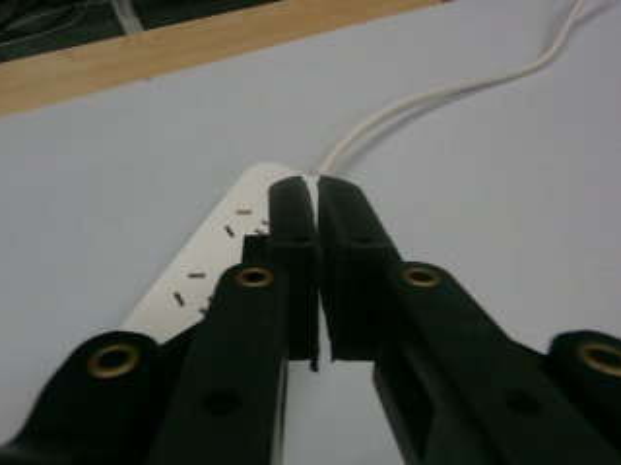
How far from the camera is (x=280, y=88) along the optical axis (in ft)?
1.065

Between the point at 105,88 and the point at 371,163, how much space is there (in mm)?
223

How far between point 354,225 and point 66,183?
230 millimetres

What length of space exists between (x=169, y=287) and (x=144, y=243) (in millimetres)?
60

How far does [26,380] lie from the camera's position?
182 millimetres

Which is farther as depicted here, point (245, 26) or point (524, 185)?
point (245, 26)

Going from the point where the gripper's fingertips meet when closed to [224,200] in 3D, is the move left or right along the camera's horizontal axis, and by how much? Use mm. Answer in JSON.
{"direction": "left", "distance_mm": 47}

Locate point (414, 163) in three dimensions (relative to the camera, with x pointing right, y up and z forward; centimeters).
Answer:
(7.0, 4.7, 29.2)

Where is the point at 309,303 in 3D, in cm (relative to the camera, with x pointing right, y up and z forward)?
(0.0, -1.4, 8.4)

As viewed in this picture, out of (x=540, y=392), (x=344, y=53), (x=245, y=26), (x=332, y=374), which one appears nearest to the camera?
(x=540, y=392)

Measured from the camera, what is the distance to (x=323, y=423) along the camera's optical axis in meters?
0.189

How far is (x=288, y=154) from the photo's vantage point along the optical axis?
28.3 centimetres

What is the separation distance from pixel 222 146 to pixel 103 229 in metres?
0.094

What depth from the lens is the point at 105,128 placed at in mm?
280

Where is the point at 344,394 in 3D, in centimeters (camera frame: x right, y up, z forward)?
(1.6, -7.6, 19.8)

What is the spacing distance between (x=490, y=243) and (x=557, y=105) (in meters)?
0.165

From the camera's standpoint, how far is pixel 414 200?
0.895 ft

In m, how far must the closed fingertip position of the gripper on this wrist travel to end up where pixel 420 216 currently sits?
0.168

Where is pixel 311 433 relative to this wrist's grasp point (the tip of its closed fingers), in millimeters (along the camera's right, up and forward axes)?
(-2, -87, 74)

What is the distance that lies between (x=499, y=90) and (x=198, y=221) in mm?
267

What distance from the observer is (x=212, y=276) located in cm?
18.9

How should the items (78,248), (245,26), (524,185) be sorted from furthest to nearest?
(245,26)
(524,185)
(78,248)

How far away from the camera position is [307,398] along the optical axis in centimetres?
19.5

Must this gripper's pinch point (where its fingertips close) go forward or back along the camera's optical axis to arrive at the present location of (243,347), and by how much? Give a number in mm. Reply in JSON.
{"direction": "back", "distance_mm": 54}

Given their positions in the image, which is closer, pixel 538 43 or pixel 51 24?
pixel 538 43

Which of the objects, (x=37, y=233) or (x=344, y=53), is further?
(x=344, y=53)

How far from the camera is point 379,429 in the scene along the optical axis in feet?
0.626
